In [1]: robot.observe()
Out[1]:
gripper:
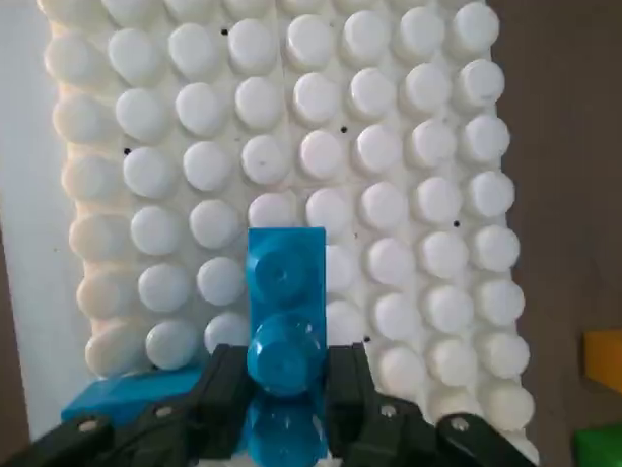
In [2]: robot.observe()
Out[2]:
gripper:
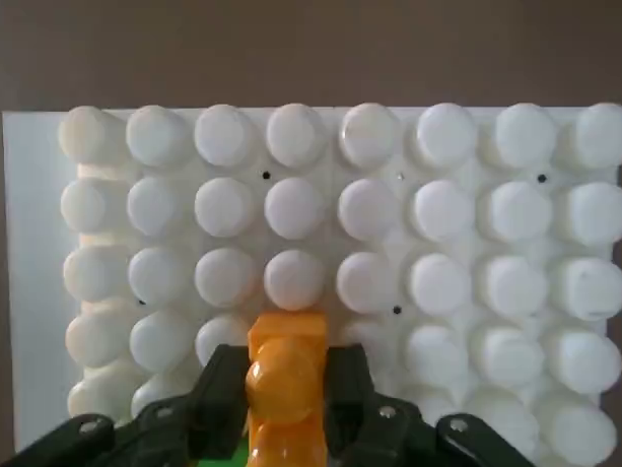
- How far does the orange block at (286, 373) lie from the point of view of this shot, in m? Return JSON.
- {"answer_m": 0.118}
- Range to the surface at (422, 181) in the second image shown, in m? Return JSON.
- {"answer_m": 0.169}
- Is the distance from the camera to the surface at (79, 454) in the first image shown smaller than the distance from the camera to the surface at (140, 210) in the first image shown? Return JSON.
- {"answer": true}
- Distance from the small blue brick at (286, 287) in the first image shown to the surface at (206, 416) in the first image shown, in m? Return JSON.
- {"answer_m": 0.045}
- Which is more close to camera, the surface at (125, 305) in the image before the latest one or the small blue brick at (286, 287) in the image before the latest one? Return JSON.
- {"answer": "small blue brick at (286, 287) in the image before the latest one"}
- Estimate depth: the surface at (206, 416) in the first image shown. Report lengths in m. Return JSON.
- {"answer_m": 0.106}
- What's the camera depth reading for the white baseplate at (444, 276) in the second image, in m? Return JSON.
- {"answer_m": 0.165}
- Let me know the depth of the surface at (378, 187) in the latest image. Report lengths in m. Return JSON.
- {"answer_m": 0.167}
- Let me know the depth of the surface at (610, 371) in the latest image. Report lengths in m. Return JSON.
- {"answer_m": 0.160}
